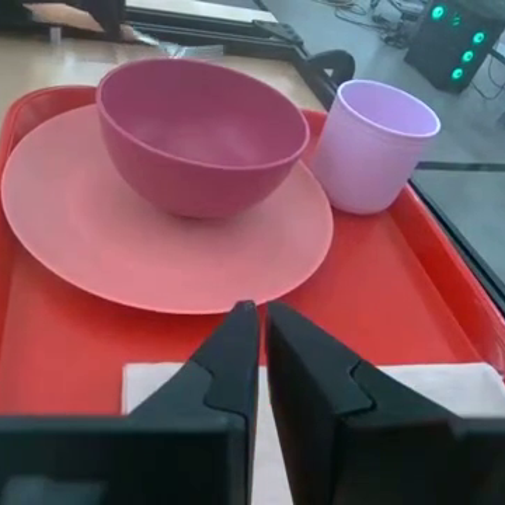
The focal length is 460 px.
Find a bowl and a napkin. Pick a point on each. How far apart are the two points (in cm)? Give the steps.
Bowl: at (205, 133), depth: about 38.0 cm
Napkin: at (465, 386), depth: about 28.2 cm
Difference in the image plane: about 24.6 cm
Depth difference = 38.0 - 28.2 = 9.8 cm
Distance = sqrt(difference in the image plane^2 + depth difference^2) = sqrt(24.6^2 + 9.8^2) = 26.5 cm
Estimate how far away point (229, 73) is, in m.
0.367
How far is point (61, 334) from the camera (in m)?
0.265
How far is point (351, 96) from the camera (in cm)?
38.3
